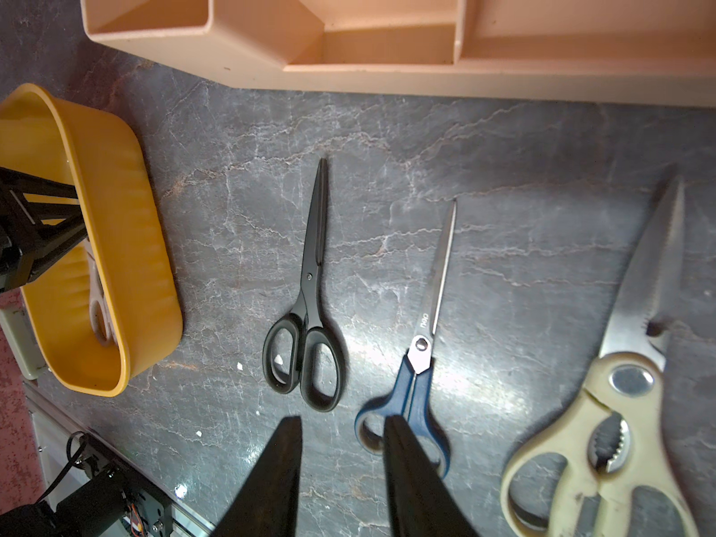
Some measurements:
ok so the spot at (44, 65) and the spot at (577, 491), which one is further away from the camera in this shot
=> The spot at (44, 65), I'd say.
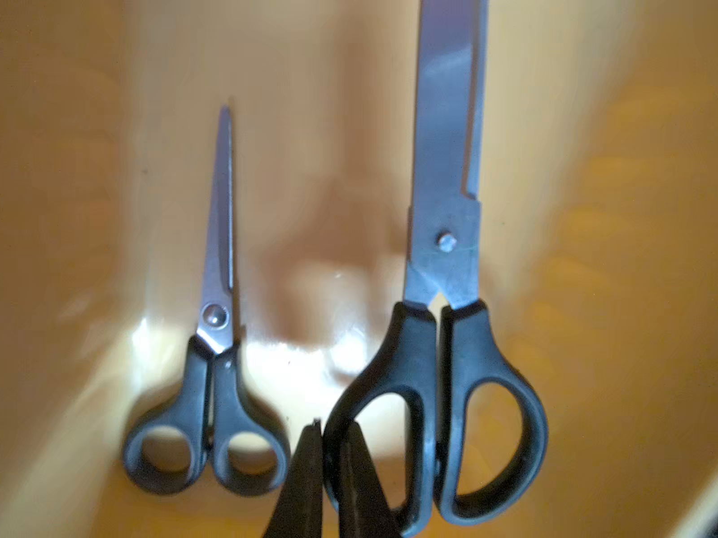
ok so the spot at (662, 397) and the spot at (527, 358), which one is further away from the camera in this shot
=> The spot at (527, 358), I'd say.
